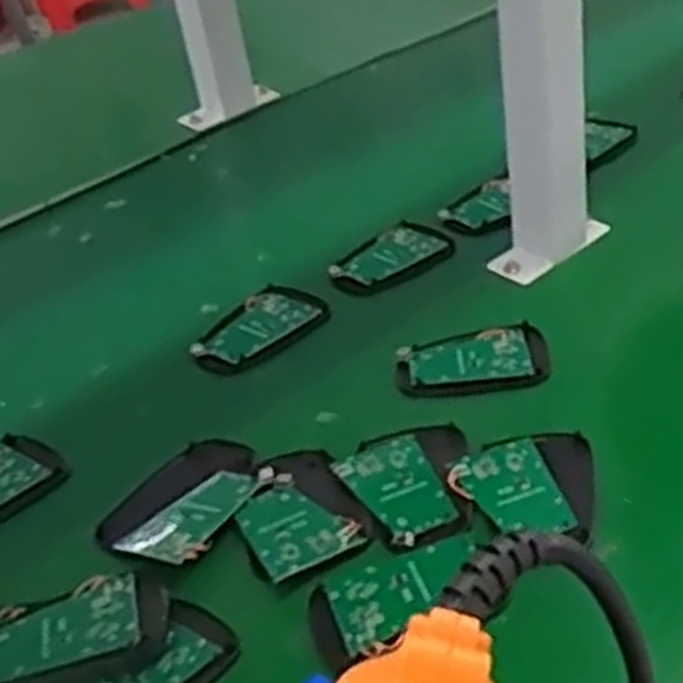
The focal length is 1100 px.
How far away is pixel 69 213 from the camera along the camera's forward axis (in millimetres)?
1023

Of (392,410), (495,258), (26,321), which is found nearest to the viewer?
(392,410)

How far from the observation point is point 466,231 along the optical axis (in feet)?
2.88

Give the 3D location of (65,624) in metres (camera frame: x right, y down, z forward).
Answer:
(-0.135, 0.140, 0.573)

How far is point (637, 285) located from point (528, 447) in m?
0.26

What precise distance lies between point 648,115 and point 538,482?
54.3 cm

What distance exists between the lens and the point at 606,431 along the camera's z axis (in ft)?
2.85

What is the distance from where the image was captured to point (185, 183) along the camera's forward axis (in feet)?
3.53

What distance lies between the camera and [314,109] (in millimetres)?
1160

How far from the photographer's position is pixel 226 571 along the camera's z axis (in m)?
0.58

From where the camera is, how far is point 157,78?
1452 millimetres

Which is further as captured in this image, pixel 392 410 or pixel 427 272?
pixel 427 272

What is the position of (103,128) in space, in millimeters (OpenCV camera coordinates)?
(-290, -266, 1411)

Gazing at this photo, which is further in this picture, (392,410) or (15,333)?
(15,333)

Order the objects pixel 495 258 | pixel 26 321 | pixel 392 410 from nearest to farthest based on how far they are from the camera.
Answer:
pixel 392 410, pixel 495 258, pixel 26 321

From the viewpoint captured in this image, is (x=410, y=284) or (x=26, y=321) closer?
(x=410, y=284)

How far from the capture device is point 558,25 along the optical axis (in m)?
0.73

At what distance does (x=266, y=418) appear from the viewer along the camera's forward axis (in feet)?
2.29

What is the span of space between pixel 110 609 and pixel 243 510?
0.09 meters

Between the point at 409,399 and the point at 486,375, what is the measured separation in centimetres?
5.2

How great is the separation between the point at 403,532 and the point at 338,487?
60mm

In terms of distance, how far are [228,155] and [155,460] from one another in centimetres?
48.6

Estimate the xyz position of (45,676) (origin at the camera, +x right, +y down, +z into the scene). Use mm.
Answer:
(-138, 159, 550)
